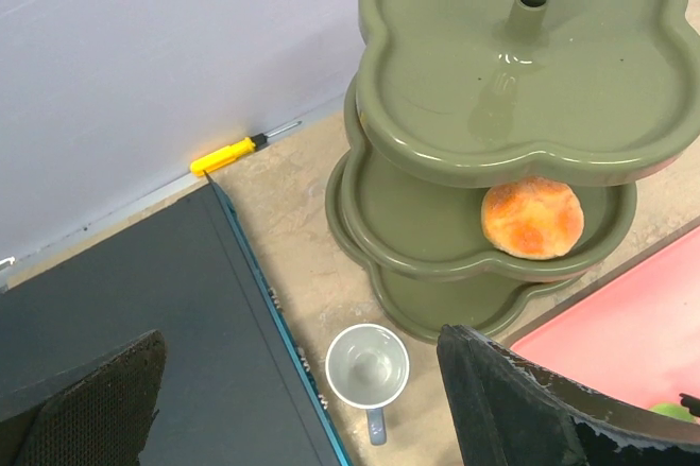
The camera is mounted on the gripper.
(1) If this photo were rotated a quarter turn anticlockwise, which part would the top tier @ (559,90) end up in, top or bottom?
Solution: Top
(2) Suppose the bun-like sweet @ (533,220) gets bumped leftward in the photo. Does that move it toward the centre?
Solution: Yes
(3) If the gripper's shell got scuffed by the top tier @ (559,90), which side, left or right in the camera's view, would the scuff least likely be on?
Solution: Left
